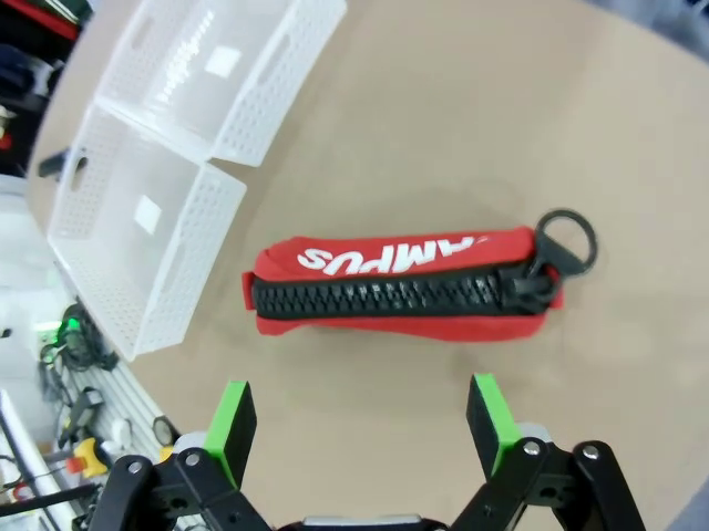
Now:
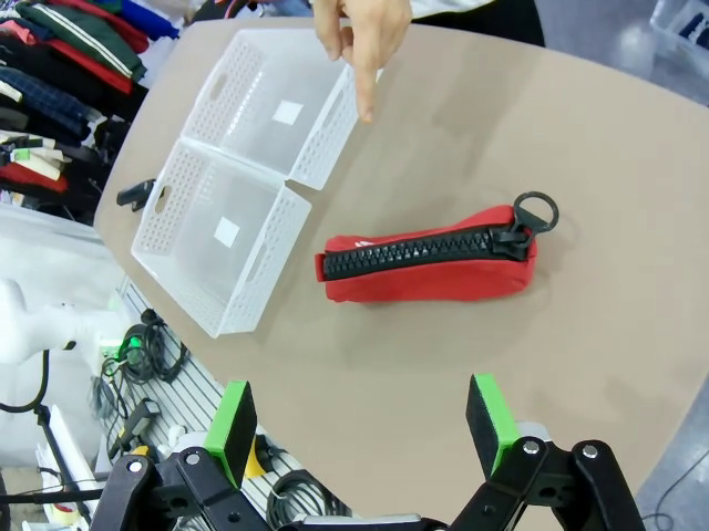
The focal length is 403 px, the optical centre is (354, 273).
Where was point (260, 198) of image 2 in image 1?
[185, 174]
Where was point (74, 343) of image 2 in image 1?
[10, 331]
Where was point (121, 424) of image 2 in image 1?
[66, 413]
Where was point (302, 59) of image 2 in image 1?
out of view
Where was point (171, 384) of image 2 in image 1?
[111, 373]
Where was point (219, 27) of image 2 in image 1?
out of view
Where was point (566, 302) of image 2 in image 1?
[582, 350]
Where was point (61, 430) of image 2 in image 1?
[12, 416]
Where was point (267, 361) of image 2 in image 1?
[199, 381]
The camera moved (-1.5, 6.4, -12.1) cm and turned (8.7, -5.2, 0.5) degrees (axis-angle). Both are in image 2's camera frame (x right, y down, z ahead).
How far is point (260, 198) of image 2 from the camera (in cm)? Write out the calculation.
Match in image 1: (185, 174)
Lens distortion: too large to triangulate
Depth by eye: about 57.8 cm
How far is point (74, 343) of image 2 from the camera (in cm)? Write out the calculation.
Match in image 1: (10, 331)
Lens distortion: too large to triangulate
Depth by eye: about 82.1 cm
